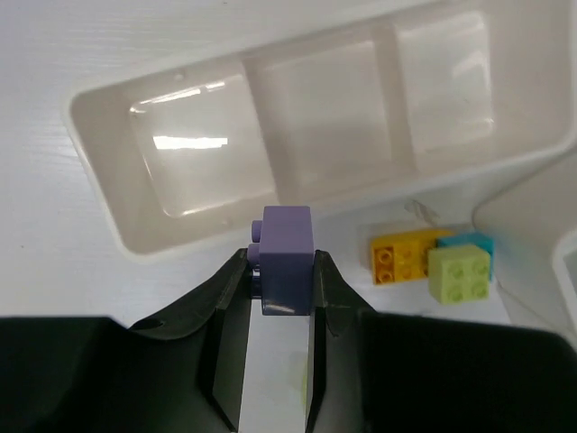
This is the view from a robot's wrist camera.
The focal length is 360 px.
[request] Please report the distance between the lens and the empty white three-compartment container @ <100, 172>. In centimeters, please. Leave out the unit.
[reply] 18.3
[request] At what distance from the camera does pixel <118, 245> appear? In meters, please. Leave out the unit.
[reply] 0.189
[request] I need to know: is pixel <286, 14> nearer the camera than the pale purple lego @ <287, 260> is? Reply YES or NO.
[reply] NO
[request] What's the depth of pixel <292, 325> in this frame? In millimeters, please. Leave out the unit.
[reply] 282
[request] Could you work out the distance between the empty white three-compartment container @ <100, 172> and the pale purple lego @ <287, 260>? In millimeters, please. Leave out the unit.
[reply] 119
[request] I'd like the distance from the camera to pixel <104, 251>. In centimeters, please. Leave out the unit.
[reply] 25.1
